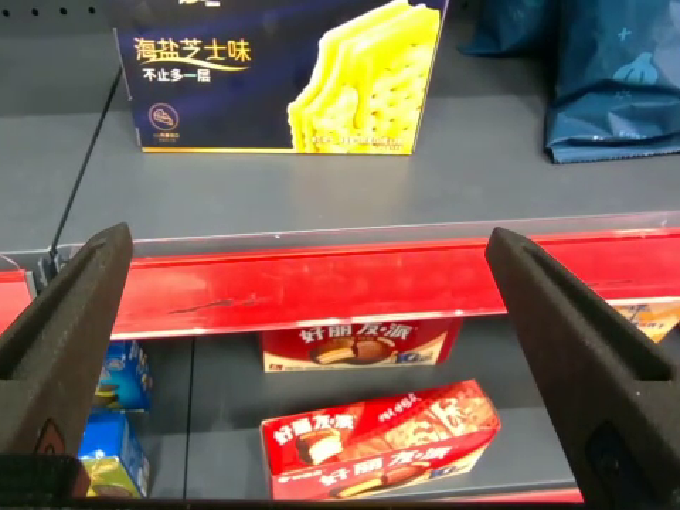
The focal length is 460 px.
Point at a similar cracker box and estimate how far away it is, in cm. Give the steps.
Position in the image: (268, 75)
Opposite edges: (125, 77), (428, 77)
Size in the image = 428 - 125 = 303 px
True size: about 15.4 cm
Depth = focal length * true size / size in the image = 460 * 15.4 / 303 = 23.4 cm
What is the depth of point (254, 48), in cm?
22.4
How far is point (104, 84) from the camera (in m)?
0.340
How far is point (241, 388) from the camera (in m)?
0.611
